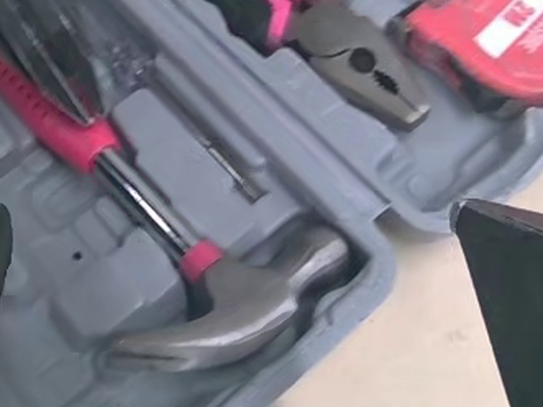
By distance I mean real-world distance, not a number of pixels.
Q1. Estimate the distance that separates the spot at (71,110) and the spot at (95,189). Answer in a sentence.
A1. The estimated distance from the spot at (95,189) to the spot at (71,110) is 2.7 centimetres.

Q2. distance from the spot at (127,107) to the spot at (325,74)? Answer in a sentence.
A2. From the spot at (127,107) to the spot at (325,74) it is 6.7 centimetres.

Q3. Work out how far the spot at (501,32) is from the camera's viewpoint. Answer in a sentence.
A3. In this image, the depth of the spot at (501,32) is roughly 21.4 centimetres.

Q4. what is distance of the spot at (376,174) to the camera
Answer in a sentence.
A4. The camera's distance to the spot at (376,174) comes out to 20.5 centimetres.

